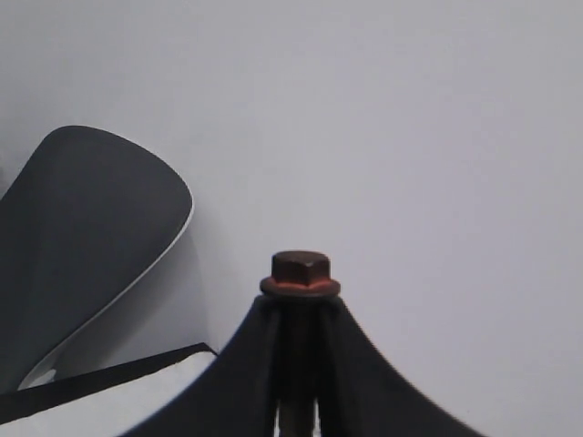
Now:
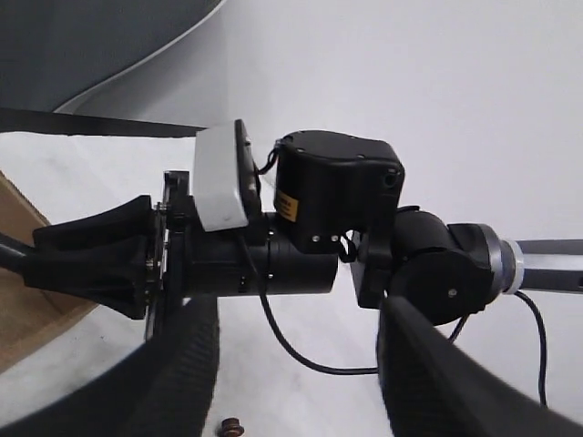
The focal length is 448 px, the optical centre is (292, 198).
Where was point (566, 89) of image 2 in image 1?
[519, 242]
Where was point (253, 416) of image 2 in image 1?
out of view
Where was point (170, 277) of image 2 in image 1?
out of view
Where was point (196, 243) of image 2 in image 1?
out of view
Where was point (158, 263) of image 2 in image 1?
out of view
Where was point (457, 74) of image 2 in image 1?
[413, 246]
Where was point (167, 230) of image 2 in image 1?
out of view
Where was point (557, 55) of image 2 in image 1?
[499, 214]
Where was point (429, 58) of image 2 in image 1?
[383, 237]
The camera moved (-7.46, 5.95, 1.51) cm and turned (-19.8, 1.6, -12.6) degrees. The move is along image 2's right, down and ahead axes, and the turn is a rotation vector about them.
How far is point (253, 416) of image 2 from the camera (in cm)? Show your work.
Same point in image 1: out of view, so can't triangulate
Depth ≈ 39.5 cm
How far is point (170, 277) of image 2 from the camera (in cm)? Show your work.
Same point in image 1: out of view, so can't triangulate
Depth ≈ 25.8 cm
